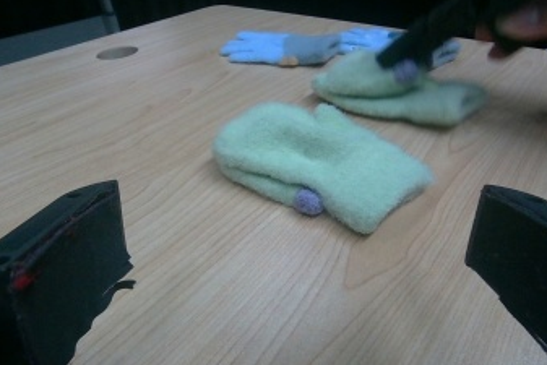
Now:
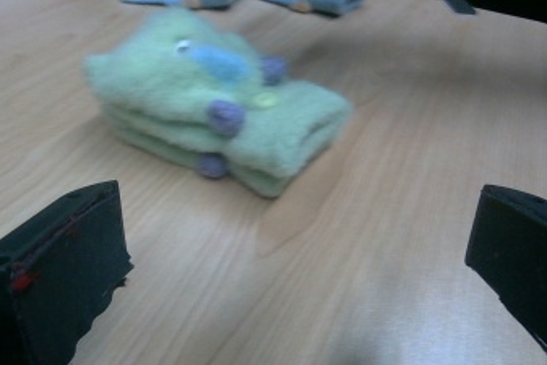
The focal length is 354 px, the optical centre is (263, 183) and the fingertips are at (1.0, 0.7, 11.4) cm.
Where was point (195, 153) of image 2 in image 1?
[292, 191]
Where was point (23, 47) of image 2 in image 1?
[153, 100]
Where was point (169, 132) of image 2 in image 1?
[264, 181]
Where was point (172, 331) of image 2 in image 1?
[262, 346]
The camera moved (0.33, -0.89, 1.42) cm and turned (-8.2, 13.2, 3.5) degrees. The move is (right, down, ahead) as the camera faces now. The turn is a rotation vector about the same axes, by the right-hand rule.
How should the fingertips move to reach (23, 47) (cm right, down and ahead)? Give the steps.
Match in image 1: (153, 100)
Lens distortion: small, but the shift is too small to rely on once the turn is undone
Estimated depth: about 25.4 cm
Right of the camera: about -17.4 cm
Down from the camera: about -9.9 cm
Offset = (right, down, depth) - fingertips = (-17.4, -9.9, 25.4) - (1.0, 0.7, 11.4) = (-18.4, -10.6, 14.0) cm
Would closing now pinch that exact spot? no
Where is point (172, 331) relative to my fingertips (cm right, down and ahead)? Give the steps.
Match in image 1: (262, 346)
Lens distortion: small
Without the rotation = (262, 346) rotated by (8.2, -13.2, -3.5) degrees = (189, 293)
Disparity in y = 293 - 331 = -38 px
Pixels from centre = 293 - 183 = 110 px
Depth = (focal length * move down - pixels from centre * move ahead) / disparity = (354 * (-0.89) - 110 * 1.42) / (-38) = (-315.06 - 156.2) / (-38) = -471.26 / (-38) = 12.4 cm
Right of the camera = (x - centre x) * depth / focal length = (172 - 263) * 12.4 / 354 = -3.2 cm
Down from the camera = (y - centre y) * depth / focal length = (331 - 183) * 12.4 / 354 = 5.2 cm
Offset = (right, down, depth) - fingertips = (-3.2, 5.2, 12.4) - (1.0, 0.7, 11.4) = (-4.2, 4.5, 1.0) cm
Would closing now pinch that exact spot? no
